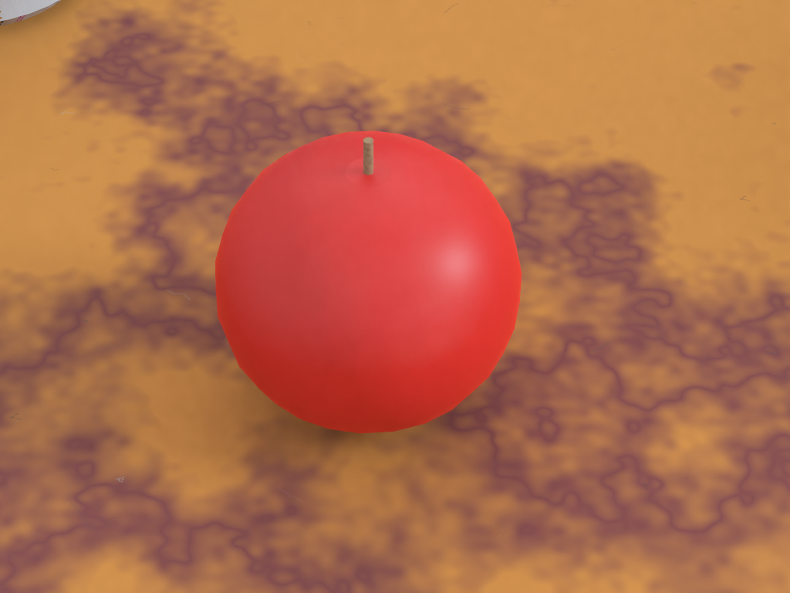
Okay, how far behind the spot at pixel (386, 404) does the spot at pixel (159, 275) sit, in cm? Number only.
8.2

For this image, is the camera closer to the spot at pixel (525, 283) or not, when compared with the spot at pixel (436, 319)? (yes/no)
No.

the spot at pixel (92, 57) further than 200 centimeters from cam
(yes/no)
No.

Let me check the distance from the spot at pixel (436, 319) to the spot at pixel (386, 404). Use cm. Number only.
2.7

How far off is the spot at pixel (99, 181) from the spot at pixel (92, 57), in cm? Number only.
6.7

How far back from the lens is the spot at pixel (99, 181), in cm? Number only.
60.2

